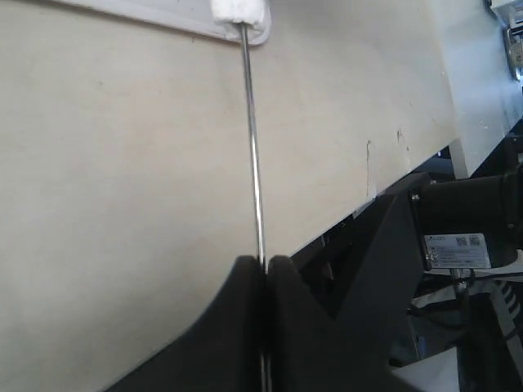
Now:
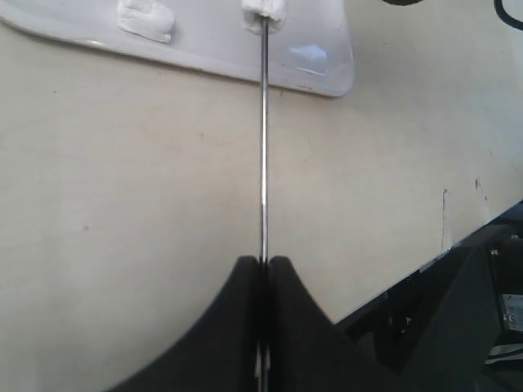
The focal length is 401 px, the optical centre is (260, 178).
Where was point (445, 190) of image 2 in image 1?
[369, 142]
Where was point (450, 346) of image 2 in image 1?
[379, 288]
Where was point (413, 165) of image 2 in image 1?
[337, 117]
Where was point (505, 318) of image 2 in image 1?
[427, 257]
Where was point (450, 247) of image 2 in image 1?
[375, 196]
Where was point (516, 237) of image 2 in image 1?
[434, 182]
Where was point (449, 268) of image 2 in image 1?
[375, 215]
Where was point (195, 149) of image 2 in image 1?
[94, 99]
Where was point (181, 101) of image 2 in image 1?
[72, 44]
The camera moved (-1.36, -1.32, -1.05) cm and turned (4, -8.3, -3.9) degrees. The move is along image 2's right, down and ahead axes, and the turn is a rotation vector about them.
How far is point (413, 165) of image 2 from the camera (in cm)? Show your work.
In image 1: (337, 117)
Lens distortion: small
Without the rotation = (337, 117) rotated by (-4, 8.3, 3.9) degrees = (402, 151)
Parallax in y = 151 - 165 = -14 px
Pixels from centre = 151 - 178 = -27 px
Depth = (focal length * move down - pixels from centre * move ahead) / parallax = (401 * (-1.32) - (-27) * (-1.05)) / (-14) = (-529.32 - 28.35) / (-14) = -557.67 / (-14) = 39.8 cm
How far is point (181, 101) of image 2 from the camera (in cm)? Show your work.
In image 1: (72, 44)
Lens distortion: small
Without the rotation = (72, 44) rotated by (-4, 8.3, 3.9) degrees = (150, 71)
Parallax in x = 150 - 181 = -31 px
Pixels from centre = 150 - 260 = -110 px
Depth = (focal length * move right - pixels from centre * move ahead) / parallax = (401 * (-1.36) - (-110) * (-1.05)) / (-31) = (-545.36 - 115.5) / (-31) = -660.86 / (-31) = 21.3 cm
